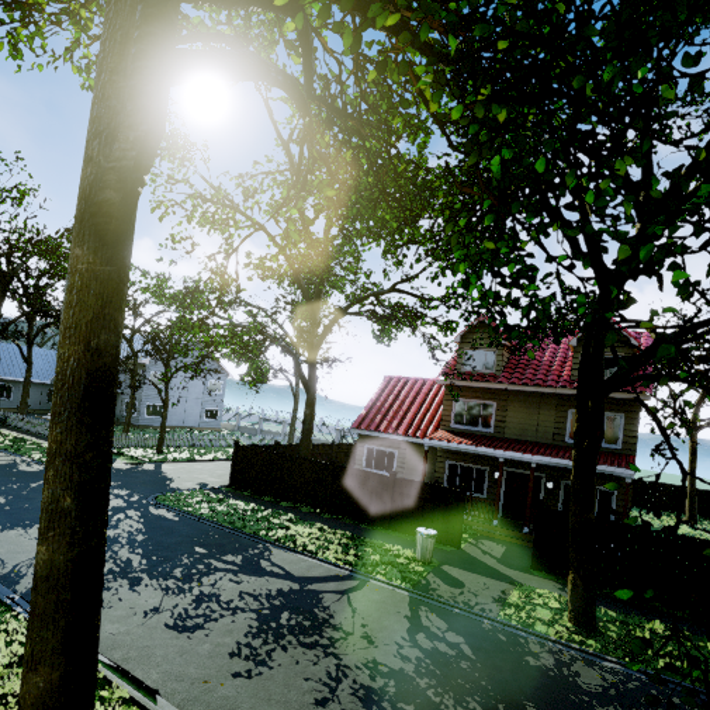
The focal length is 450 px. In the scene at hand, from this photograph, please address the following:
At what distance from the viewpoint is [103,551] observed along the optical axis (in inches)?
189

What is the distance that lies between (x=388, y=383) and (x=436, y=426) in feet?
17.6

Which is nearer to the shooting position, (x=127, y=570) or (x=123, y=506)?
(x=127, y=570)

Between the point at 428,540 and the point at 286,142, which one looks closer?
the point at 428,540

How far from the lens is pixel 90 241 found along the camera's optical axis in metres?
4.90

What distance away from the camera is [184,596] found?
955 centimetres

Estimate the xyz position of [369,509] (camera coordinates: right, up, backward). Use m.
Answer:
(0.56, -6.23, -17.45)

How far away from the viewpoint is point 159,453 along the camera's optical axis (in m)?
28.5

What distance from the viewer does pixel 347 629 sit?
901 cm

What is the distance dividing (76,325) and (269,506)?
603 inches

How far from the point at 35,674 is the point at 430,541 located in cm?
1116

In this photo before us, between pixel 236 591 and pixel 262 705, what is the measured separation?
404 cm

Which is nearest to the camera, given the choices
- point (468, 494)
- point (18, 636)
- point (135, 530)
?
point (18, 636)

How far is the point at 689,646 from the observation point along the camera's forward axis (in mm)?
9858

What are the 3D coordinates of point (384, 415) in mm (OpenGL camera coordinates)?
(1636, -3472, -24760)

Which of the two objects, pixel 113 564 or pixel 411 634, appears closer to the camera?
pixel 411 634

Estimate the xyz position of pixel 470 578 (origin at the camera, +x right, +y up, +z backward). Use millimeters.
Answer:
(3384, -6604, -12725)

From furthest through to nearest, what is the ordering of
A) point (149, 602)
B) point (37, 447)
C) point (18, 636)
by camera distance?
point (37, 447), point (149, 602), point (18, 636)

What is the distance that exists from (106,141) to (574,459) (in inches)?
441

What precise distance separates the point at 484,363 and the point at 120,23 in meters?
18.7

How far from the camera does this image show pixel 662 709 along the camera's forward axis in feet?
24.8

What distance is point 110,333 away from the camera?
4.93 meters

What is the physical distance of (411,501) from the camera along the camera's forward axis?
54.7ft
